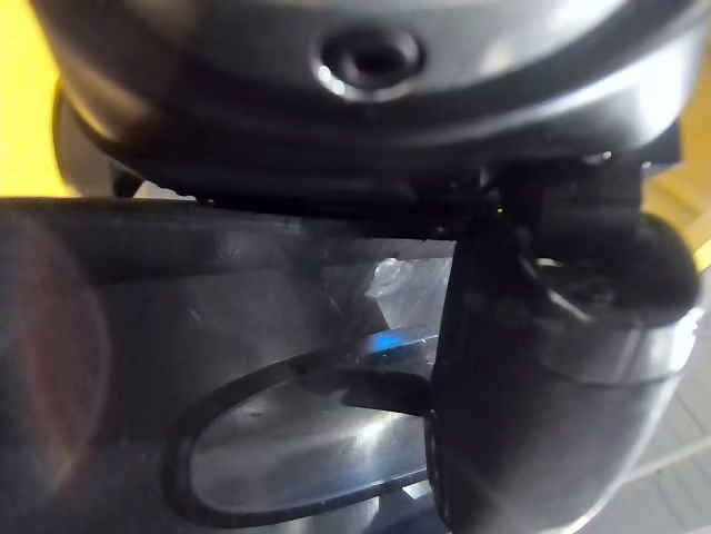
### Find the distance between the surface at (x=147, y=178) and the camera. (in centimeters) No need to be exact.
6 centimeters

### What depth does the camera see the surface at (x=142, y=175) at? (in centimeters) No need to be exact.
6 centimeters

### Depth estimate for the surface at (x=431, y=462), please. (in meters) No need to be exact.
0.08 meters

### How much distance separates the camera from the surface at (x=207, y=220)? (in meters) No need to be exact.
0.06 meters

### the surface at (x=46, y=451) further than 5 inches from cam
nope

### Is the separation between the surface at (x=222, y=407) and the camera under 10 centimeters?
yep

